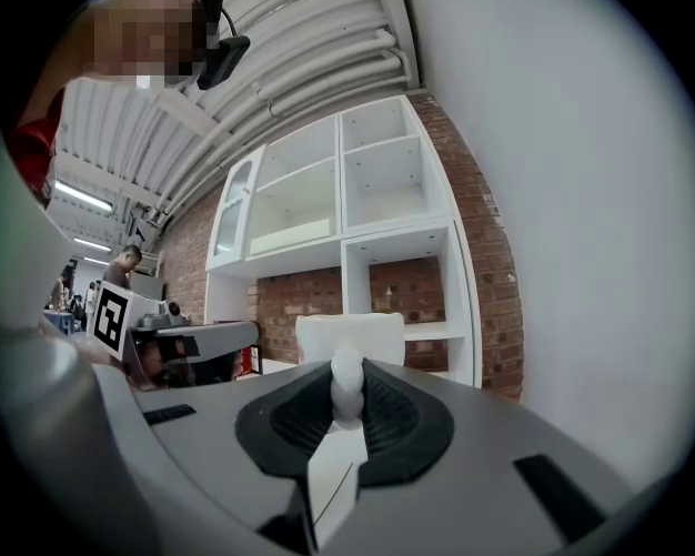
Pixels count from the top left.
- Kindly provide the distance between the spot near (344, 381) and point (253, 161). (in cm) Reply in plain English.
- My estimate is 101.3 centimeters.
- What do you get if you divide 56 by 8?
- Dividing 56 by 8 gives 7.
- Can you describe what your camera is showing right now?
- A gripper holds something white in front of a tall white shelving unit against a brick wall, with another device bearing a black-and-white marker to the left and people in the background.
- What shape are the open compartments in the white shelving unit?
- Roughly rectangular
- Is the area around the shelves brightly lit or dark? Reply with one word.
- Bright
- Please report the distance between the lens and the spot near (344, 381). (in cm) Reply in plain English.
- Around 10.1 centimeters.
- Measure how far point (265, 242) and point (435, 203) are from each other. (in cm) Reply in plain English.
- 56.8 centimeters
